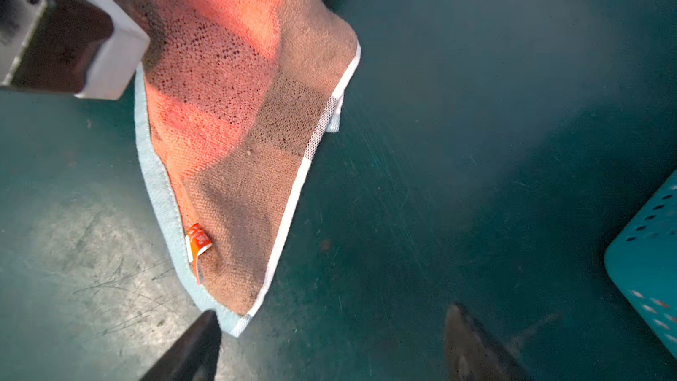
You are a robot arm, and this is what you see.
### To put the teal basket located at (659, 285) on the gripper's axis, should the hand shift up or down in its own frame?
It's down.

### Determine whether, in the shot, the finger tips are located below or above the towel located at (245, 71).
In the shot, the finger tips are below the towel located at (245, 71).

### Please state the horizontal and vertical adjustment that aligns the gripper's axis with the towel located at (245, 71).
Move 0.046 m left and 0.056 m up.

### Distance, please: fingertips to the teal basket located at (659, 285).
Estimated at 0.207 m.

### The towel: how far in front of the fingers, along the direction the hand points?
0.125 m more.

